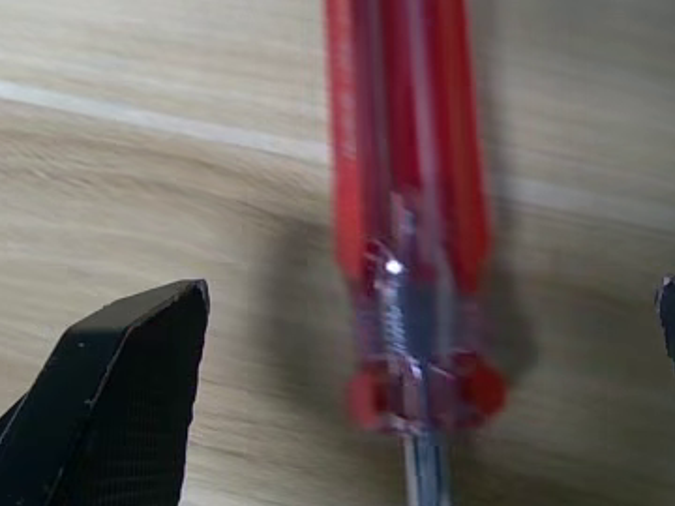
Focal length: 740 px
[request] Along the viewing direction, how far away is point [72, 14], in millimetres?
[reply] Point [72, 14] sits about 141mm away.
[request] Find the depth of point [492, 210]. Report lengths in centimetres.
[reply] Maybe 13cm.
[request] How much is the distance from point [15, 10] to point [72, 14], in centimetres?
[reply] About 1cm apart.
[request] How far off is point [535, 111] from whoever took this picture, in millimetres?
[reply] That's 130mm.
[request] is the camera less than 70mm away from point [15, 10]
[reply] No
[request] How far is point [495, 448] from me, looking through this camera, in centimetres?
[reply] Close to 11cm.
